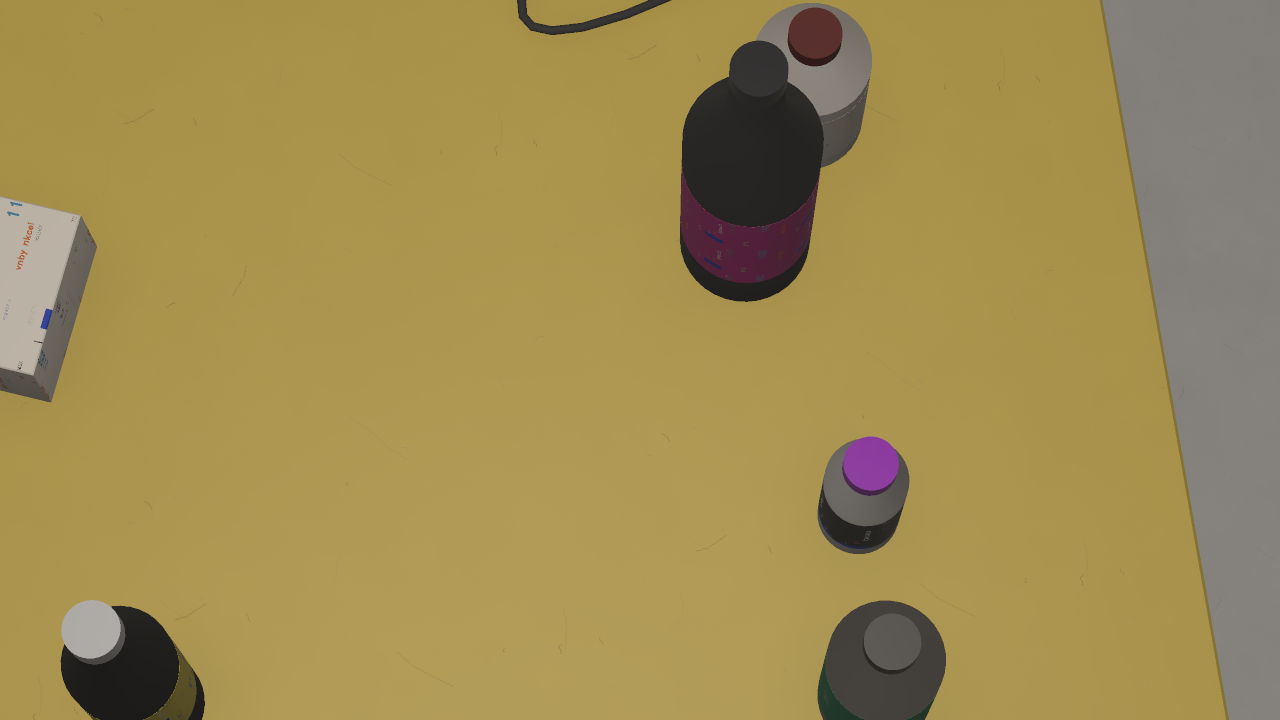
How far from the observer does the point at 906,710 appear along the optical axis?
6.348ft

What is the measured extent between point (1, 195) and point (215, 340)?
0.156m

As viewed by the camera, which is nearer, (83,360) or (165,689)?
(165,689)

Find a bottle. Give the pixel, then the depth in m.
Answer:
[126, 666], 1.880 m

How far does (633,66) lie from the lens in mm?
2155

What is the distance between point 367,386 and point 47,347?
0.607 feet

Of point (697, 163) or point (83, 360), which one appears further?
point (83, 360)

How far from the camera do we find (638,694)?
6.757ft

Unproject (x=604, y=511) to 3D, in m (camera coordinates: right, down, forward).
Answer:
(-0.020, 0.087, 2.087)

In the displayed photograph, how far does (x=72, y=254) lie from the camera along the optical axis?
206.9 centimetres

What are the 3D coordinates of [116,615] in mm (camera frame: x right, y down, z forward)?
(-265, 129, 1838)

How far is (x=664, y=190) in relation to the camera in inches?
84.08

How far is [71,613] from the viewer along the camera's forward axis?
1838 mm

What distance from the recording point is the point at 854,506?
6.512 ft

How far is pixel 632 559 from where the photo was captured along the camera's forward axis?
208.0cm

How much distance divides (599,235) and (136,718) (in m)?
0.410

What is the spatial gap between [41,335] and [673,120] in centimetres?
39.2
